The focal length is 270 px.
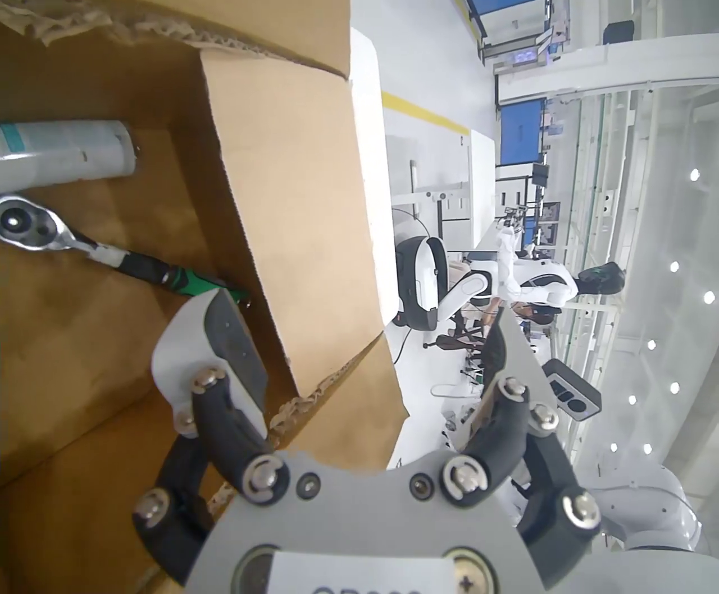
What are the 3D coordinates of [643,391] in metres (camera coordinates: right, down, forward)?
(5.525, 1.914, 4.968)

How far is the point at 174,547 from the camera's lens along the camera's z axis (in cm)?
5.7

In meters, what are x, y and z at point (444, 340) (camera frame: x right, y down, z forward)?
(0.801, 0.449, 2.777)

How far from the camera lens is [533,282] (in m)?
1.632

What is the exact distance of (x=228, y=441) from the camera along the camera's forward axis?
0.217 feet

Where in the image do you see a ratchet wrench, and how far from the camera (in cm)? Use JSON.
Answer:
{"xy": [84, 247], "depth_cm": 17.8}

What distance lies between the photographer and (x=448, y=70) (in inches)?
114.55

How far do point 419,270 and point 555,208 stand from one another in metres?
5.473

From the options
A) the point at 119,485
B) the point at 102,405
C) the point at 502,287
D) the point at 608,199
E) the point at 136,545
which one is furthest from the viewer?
the point at 608,199

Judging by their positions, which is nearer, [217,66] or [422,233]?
[217,66]

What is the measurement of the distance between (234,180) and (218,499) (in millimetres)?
180

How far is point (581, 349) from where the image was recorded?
5618 millimetres

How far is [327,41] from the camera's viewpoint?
0.174m

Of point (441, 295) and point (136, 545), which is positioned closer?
point (136, 545)

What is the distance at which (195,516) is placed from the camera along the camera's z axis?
6.5 cm

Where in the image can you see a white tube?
(60, 156)

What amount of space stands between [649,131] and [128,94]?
7013 mm

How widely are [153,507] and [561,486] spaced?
0.331 ft

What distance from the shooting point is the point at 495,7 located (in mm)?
3140
